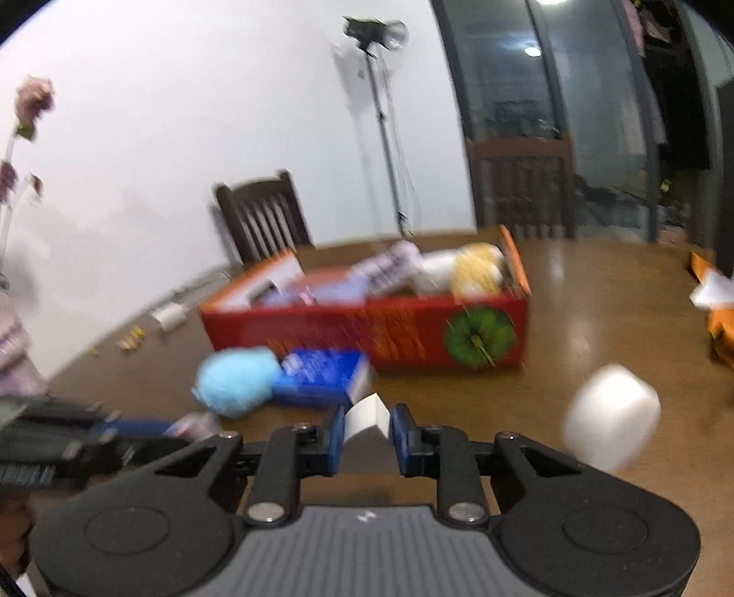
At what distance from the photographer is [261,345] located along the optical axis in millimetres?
331

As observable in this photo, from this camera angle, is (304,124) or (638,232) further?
(638,232)

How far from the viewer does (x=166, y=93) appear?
2.163 feet

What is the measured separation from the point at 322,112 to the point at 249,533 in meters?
1.787

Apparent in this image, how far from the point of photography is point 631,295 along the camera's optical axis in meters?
0.330

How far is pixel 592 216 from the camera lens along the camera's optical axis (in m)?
1.671

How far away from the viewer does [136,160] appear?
63.3cm

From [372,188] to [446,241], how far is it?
1.640 meters

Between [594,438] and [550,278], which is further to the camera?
[550,278]

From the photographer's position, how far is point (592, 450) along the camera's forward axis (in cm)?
14.1

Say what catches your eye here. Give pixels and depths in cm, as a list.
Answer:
- light-blue fluffy ball (236, 381): 27.6 cm
- white foam block (613, 418): 13.3 cm
- blue packet (324, 374): 26.9 cm
- red box (413, 335): 27.3 cm

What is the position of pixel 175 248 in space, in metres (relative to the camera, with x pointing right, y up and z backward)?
(-0.521, 0.224, -0.796)

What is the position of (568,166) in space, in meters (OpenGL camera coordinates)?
(0.682, 0.563, -0.919)

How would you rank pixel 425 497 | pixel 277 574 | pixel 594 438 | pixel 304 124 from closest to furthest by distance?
pixel 277 574, pixel 594 438, pixel 425 497, pixel 304 124

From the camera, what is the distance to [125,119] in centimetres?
56.7

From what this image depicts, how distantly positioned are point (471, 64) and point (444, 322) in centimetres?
198.8

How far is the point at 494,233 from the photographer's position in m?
0.422

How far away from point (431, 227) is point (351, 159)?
60.7 cm
